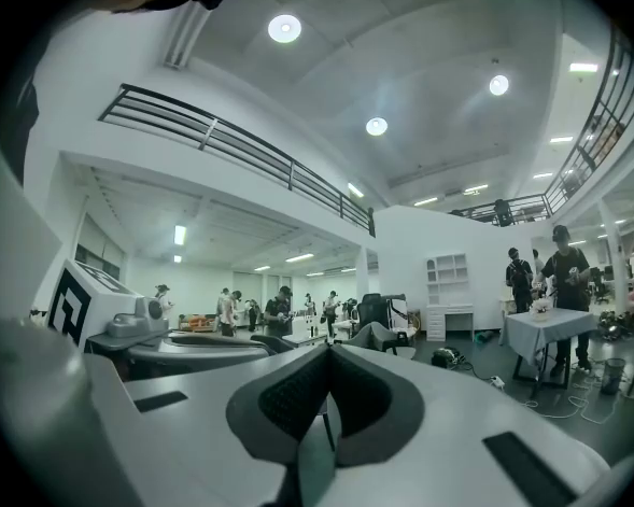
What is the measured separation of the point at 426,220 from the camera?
3969 millimetres

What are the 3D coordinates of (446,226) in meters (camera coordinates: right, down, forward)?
(3.402, -0.763, 3.580)

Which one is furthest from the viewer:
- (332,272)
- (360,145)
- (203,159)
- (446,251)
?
(332,272)

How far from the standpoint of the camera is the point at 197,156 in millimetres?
1668

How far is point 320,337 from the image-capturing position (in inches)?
102.80

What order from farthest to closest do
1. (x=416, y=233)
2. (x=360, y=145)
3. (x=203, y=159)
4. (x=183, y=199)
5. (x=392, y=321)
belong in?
(x=360, y=145) → (x=416, y=233) → (x=392, y=321) → (x=183, y=199) → (x=203, y=159)

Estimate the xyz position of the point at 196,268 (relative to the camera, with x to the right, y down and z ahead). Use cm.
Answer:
(-446.3, 50.3, 532.0)

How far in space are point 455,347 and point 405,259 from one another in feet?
8.398

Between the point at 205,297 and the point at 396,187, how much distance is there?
951.7 cm

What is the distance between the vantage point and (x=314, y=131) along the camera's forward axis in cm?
418.3

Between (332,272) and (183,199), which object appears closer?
(183,199)

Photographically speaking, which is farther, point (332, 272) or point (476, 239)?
point (332, 272)

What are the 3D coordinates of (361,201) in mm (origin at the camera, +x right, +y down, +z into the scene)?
(2033, -2432, 7291)

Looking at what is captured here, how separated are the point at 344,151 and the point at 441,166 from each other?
4.317 m

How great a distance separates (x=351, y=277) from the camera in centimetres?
659.1

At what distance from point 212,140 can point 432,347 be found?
539.3 cm

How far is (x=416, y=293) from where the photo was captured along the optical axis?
3810 mm

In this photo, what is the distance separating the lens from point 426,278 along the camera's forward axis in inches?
144.71

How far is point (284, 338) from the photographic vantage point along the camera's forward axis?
2524 mm

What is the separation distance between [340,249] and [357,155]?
11.557 feet

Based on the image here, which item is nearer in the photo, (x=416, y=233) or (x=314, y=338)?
(x=314, y=338)

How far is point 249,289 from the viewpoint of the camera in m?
6.161

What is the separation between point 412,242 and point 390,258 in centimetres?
80.3
